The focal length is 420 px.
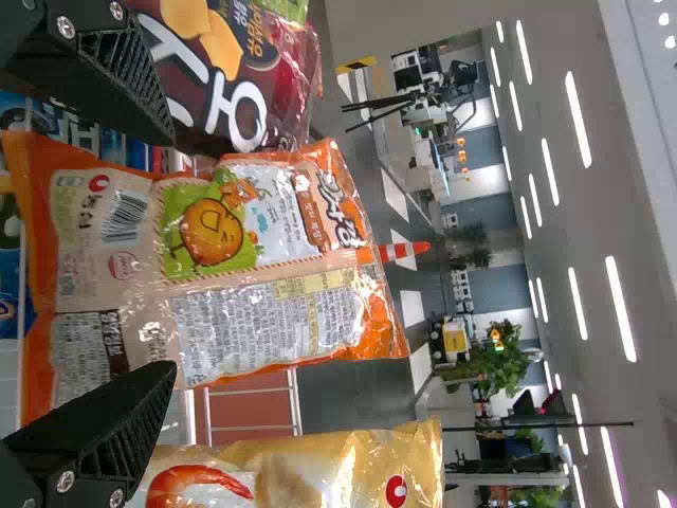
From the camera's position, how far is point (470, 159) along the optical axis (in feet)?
24.30

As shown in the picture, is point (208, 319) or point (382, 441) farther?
point (382, 441)

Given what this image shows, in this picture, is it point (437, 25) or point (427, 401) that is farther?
point (427, 401)

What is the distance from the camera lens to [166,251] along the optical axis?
210 millimetres

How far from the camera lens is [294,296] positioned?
237 millimetres

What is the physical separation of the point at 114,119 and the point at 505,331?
662.8cm

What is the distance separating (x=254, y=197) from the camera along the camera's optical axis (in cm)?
23.5

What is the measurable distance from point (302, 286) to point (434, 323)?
6290mm

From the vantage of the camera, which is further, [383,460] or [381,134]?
[381,134]

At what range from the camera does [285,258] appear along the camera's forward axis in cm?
23.7

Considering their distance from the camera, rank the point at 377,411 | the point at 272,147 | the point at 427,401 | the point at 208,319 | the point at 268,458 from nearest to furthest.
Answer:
1. the point at 208,319
2. the point at 268,458
3. the point at 272,147
4. the point at 377,411
5. the point at 427,401

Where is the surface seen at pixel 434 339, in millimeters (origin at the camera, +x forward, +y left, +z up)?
(6064, -1323, -1278)

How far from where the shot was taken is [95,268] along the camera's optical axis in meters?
0.20

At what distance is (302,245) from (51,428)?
15.9cm

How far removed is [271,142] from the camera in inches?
12.09

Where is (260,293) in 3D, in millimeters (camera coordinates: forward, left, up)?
(228, 45, -23)

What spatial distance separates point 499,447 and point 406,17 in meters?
5.89

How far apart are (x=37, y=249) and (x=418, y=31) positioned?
2195mm

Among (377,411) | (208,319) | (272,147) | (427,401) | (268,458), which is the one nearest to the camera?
(208,319)

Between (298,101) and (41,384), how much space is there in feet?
0.84

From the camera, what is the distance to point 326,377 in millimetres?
3184

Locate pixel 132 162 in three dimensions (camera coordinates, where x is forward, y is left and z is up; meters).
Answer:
(0.329, 0.167, 0.071)

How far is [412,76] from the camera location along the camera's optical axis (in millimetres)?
6760
